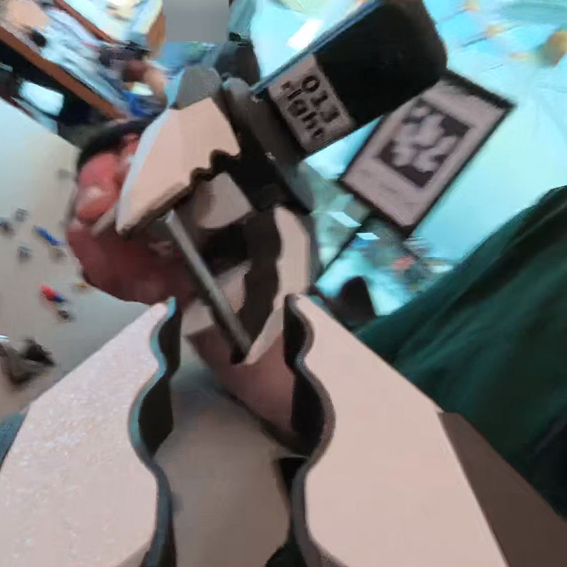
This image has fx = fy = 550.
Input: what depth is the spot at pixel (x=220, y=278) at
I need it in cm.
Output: 24.6 cm
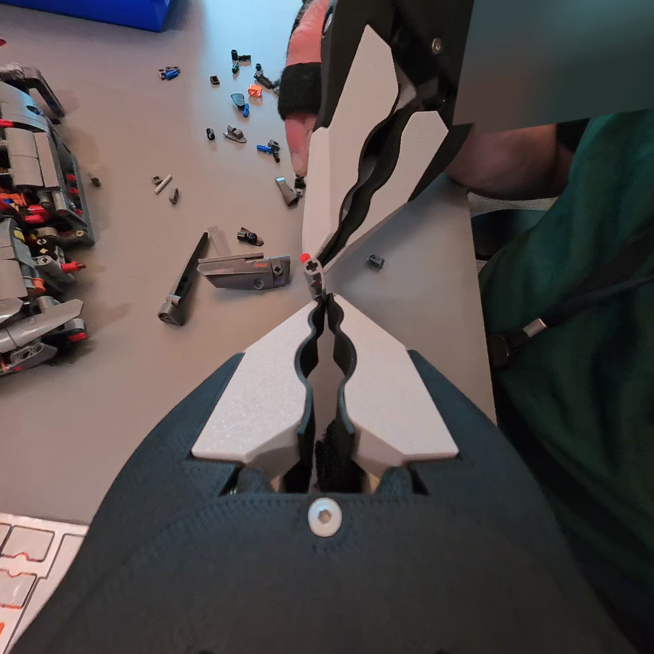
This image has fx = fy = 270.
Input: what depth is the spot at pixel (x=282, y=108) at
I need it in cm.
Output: 14.8 cm
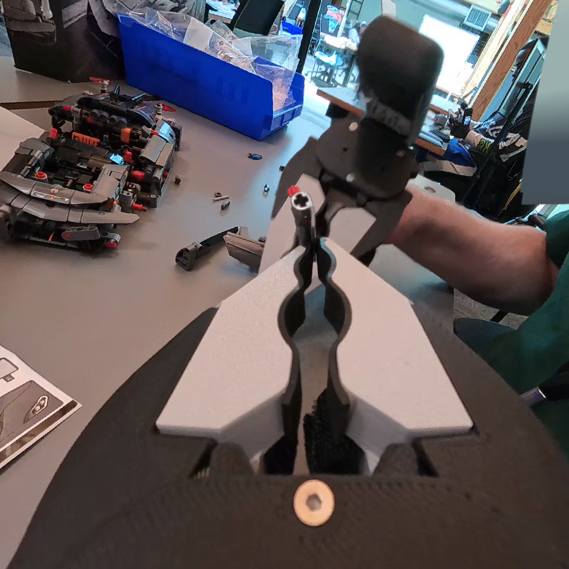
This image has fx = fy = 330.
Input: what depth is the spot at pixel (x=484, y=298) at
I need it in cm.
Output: 37.6 cm
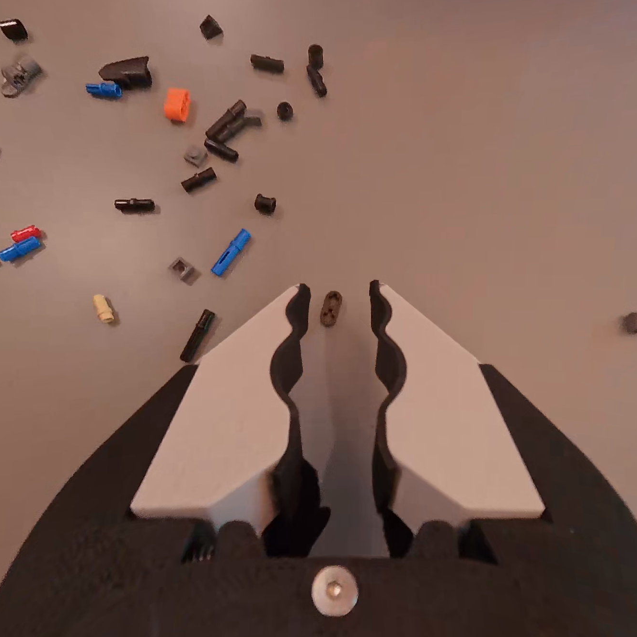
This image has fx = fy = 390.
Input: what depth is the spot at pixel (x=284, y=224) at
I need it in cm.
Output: 18.2 cm
